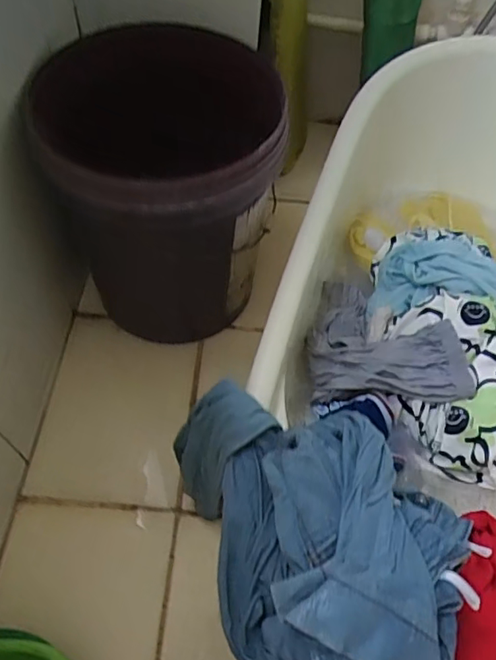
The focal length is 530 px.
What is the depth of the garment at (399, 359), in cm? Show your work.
Opposite edges: (306, 351), (464, 352)
Physical size: about 21.7 cm
Apparent size = sqrt((464 - 306)^2 + (352 - 351)^2) = 158 px
Depth = focal length * physical size / apparent size = 530 * 21.7 / 158 = 72.8 cm
